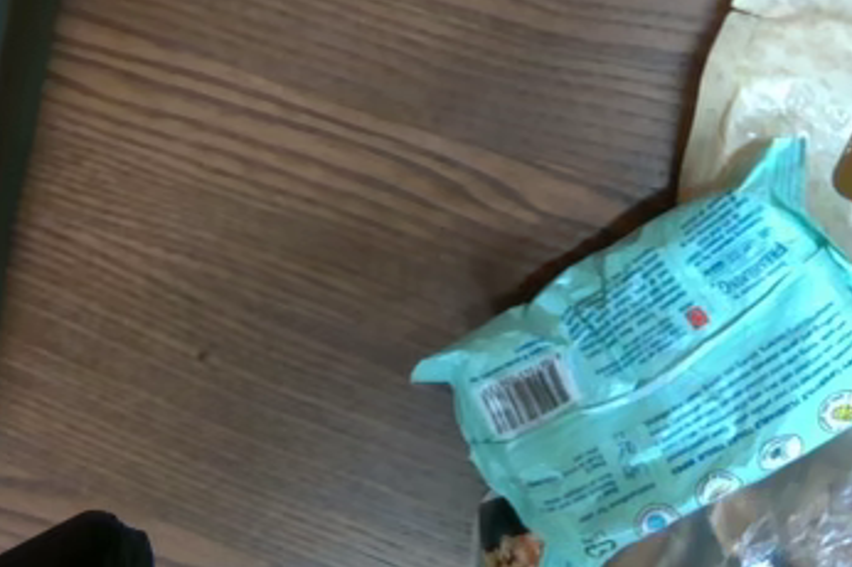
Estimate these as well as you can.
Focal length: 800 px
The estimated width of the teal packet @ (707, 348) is 7.4 cm.
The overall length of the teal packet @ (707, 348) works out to 11.5 cm.
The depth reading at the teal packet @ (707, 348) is 21.4 cm.
